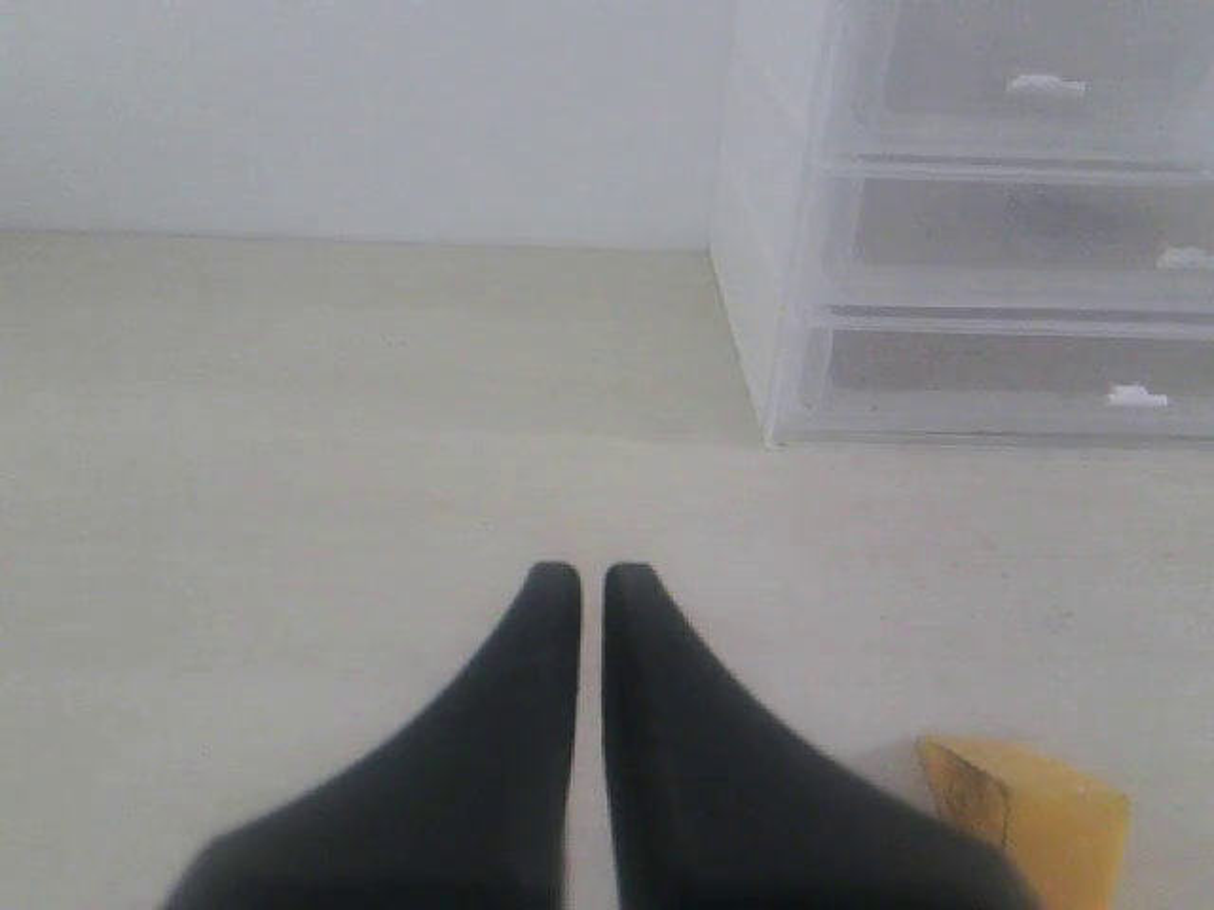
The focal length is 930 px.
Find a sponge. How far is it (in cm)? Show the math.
Location: (1034, 821)
Edges: (923, 769), (1120, 868)
Span in pixels = √((1120 - 923)² + (868 - 769)²) = 220 px
Actual span ≈ 6.6 cm
Distance from the camera = focal length × actual span / span in pixels = 930 × 6.6 / 220 = 27.9 cm
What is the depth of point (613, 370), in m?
0.535
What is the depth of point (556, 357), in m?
0.546
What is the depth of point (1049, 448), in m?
0.485
